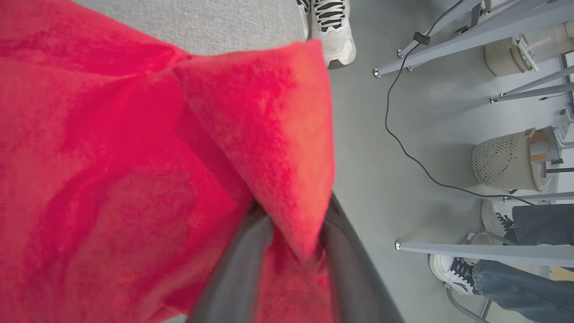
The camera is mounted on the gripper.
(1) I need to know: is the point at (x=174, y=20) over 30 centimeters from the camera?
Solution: No.
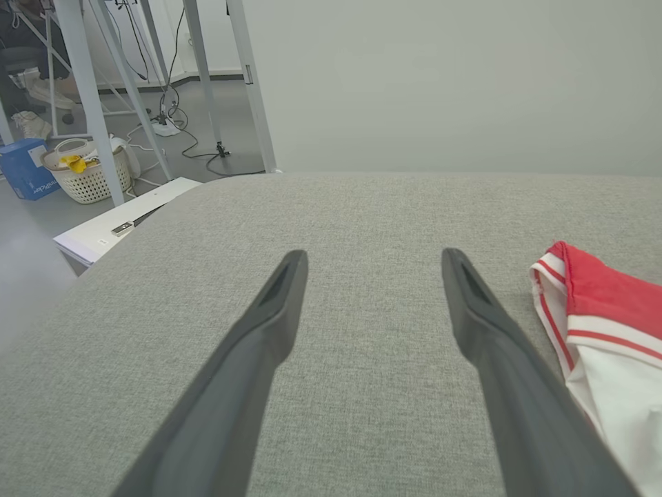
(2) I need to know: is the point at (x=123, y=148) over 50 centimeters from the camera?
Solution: Yes.
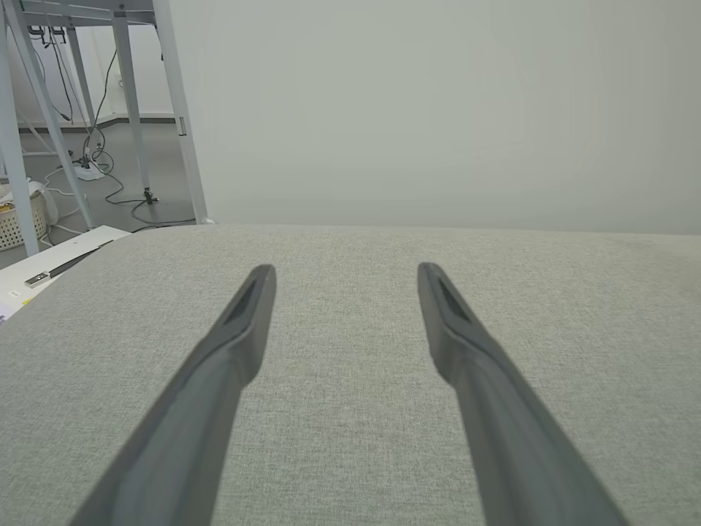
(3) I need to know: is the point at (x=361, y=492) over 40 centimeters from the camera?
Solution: No.
